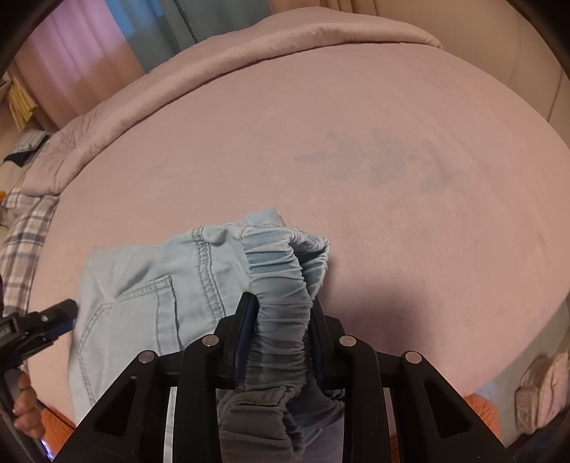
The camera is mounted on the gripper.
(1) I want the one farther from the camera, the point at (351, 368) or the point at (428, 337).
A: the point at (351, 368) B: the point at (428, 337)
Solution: B
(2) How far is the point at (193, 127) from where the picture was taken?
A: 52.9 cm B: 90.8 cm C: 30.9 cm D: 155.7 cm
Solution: C
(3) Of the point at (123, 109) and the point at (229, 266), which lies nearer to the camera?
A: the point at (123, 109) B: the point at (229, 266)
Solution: B
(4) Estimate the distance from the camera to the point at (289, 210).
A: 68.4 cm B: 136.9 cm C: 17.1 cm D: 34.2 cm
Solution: C
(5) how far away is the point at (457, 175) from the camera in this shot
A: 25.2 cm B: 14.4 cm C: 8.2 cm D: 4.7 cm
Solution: B
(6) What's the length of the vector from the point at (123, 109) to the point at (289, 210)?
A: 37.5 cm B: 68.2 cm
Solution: B
